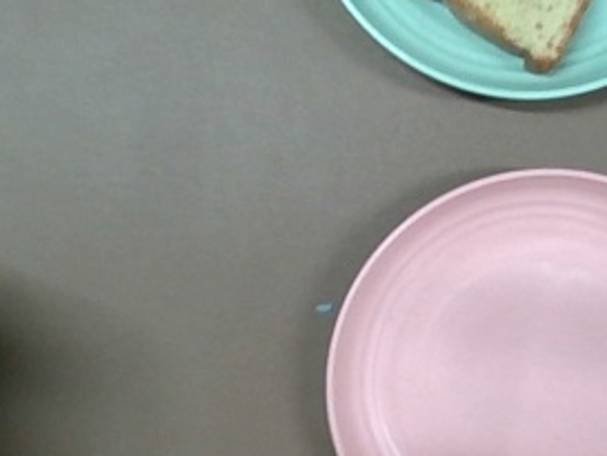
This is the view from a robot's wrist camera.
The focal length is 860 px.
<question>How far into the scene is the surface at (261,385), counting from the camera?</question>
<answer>Around 42.0 centimeters.</answer>
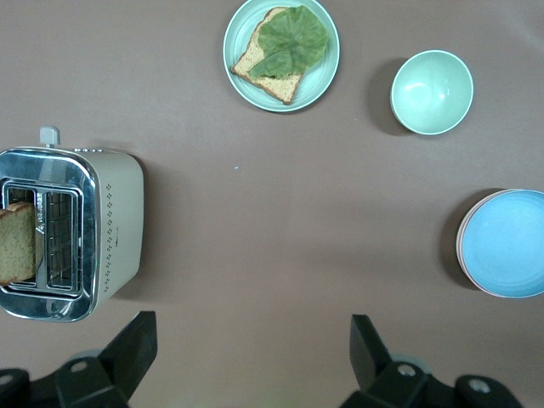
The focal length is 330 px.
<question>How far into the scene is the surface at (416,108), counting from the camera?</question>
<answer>Around 58.1 centimeters.</answer>
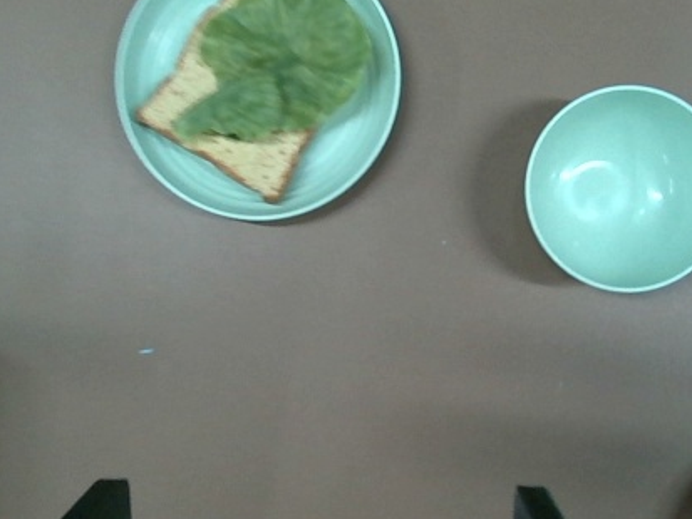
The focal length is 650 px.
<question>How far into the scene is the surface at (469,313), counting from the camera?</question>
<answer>Around 47.2 centimeters.</answer>
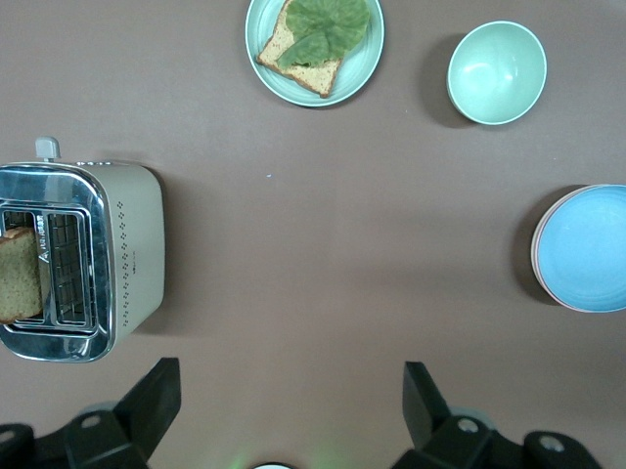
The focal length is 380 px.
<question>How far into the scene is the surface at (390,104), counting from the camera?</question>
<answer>Around 57.6 centimeters.</answer>
